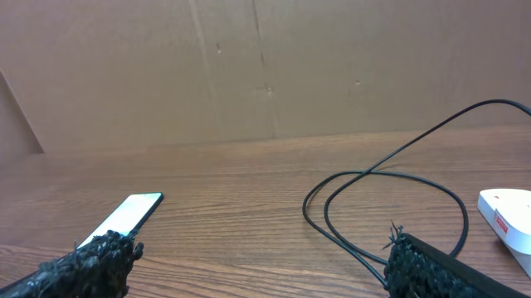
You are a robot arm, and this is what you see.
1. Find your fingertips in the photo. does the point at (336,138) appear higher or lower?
higher
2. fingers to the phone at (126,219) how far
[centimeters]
42.3 cm
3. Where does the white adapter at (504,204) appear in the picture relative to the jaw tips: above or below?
above
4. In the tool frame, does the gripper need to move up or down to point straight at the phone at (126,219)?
down
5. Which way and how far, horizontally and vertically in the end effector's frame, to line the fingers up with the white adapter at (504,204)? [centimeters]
26.3 cm right and 10.6 cm down
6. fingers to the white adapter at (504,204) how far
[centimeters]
33.1 cm
